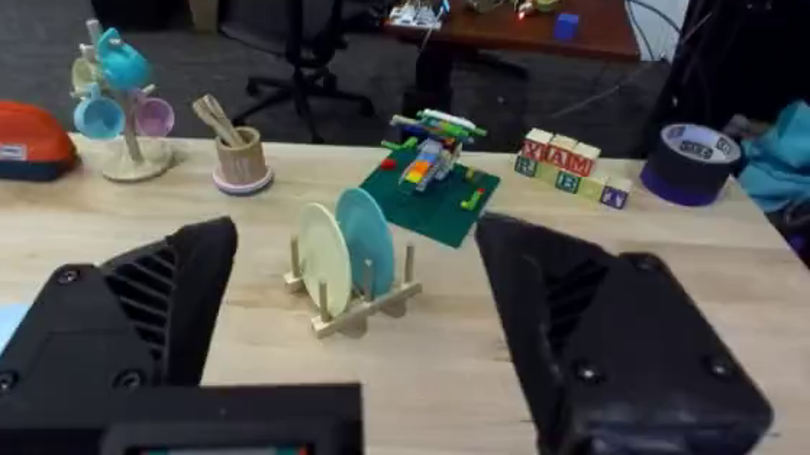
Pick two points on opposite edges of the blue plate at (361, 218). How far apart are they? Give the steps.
Physical size ≈ 10.9 cm
Edge pixels: (354, 189), (381, 294)
Apparent size = √((381 - 354)² + (294 - 189)²) = 108 px
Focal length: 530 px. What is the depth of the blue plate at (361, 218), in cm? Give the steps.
Distance from the camera = focal length × physical size / apparent size = 530 × 10.9 / 108 = 53.5 cm
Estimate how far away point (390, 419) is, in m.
0.469
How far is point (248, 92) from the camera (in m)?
2.725
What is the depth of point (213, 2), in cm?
322.3
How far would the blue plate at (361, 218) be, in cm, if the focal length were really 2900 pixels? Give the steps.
Distance from the camera = focal length × physical size / apparent size = 2900 × 10.9 / 108 = 292.7 cm
